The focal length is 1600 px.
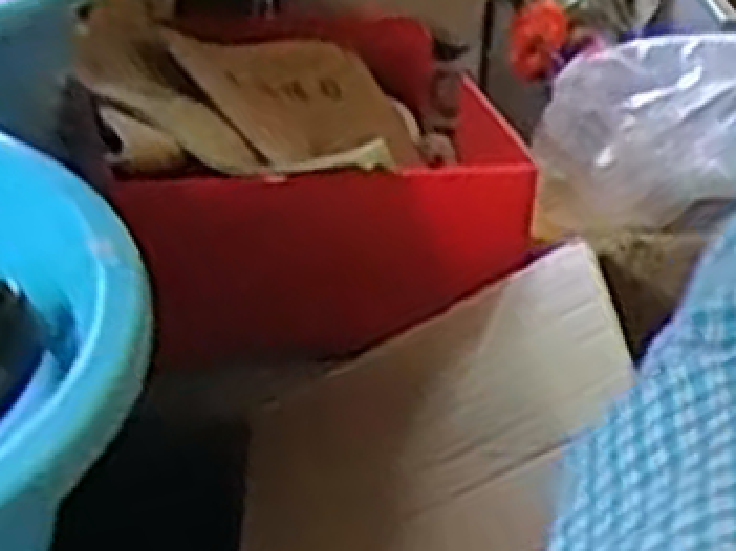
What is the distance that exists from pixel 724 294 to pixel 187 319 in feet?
2.427

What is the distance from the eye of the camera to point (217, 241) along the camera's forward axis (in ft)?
3.153

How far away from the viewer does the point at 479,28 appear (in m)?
1.429

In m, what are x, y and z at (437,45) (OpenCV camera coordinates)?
(0.054, -0.179, 1.242)

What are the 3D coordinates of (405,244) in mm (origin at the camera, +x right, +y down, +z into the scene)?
(24, -20, 1012)

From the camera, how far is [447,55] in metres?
1.276

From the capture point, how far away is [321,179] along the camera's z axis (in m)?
0.919

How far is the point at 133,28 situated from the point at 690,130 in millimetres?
417

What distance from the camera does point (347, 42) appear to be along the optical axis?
3.770 feet

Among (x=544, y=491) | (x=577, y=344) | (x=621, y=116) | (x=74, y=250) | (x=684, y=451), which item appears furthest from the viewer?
(x=621, y=116)

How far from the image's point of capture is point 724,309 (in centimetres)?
31.4

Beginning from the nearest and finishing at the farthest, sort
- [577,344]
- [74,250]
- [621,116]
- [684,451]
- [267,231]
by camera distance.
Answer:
[684,451]
[74,250]
[577,344]
[267,231]
[621,116]

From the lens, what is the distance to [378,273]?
103.6cm

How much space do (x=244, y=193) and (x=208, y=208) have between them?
0.024 m

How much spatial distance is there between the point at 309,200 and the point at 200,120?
0.092 m

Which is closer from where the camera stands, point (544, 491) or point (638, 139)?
point (544, 491)

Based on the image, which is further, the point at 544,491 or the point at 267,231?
the point at 267,231

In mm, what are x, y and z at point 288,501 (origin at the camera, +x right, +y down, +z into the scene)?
(-41, 117, 828)

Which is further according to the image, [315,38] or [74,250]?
[315,38]

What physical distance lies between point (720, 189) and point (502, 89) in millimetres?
216

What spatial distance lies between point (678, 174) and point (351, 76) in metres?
0.267

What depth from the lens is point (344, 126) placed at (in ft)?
3.556

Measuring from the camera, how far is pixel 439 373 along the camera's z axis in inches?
33.86
